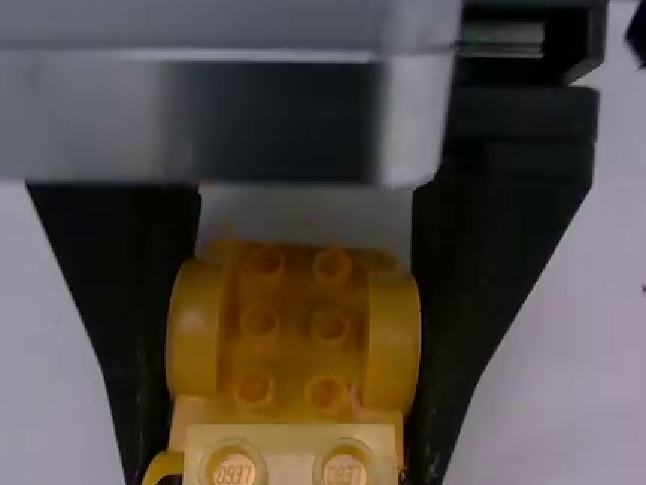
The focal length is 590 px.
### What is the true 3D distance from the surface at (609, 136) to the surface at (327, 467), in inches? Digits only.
6.5

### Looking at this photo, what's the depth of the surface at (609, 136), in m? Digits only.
0.201

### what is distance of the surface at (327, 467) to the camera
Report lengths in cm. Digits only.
8.3

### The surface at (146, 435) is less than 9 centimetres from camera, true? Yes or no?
no

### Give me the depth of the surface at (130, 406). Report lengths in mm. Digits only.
120

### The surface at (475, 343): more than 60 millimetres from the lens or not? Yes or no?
yes

